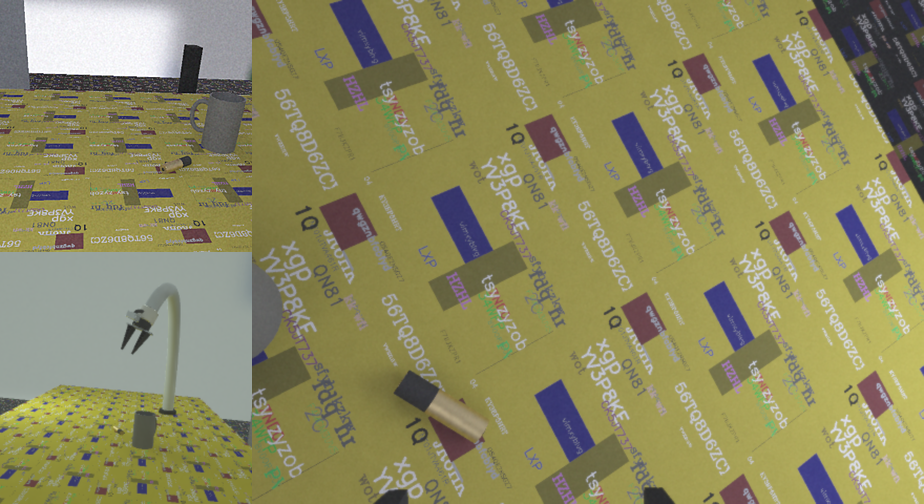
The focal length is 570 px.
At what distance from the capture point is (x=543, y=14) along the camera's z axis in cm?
48.4

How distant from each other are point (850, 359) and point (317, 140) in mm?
475

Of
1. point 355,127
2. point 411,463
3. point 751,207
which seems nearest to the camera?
point 411,463

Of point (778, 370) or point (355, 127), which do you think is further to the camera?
point (778, 370)

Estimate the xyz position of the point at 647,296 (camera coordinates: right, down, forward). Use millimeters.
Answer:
(48, 36, 464)

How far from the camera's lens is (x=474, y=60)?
457 mm

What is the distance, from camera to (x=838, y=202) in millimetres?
544

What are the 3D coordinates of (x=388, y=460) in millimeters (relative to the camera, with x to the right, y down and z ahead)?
(-134, 139, 382)

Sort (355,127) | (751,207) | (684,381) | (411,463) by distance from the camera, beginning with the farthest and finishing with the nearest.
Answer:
(751,207) > (684,381) > (355,127) > (411,463)

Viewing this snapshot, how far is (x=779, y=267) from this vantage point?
50.9cm

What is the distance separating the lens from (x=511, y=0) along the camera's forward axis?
1.567 ft

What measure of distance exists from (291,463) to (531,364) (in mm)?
167

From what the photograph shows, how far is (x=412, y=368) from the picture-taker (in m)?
0.40

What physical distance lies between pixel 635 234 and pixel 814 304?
18.1 centimetres

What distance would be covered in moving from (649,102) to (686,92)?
0.04 metres

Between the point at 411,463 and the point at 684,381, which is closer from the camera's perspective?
the point at 411,463

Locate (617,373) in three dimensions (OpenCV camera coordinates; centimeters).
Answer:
(2.2, 9.4, 44.4)

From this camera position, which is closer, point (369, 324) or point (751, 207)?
point (369, 324)

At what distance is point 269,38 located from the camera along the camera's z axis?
411 millimetres

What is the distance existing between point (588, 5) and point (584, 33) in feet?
0.09

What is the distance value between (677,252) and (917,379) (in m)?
0.27

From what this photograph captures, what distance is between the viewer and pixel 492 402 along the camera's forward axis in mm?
411

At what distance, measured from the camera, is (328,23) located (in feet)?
1.40
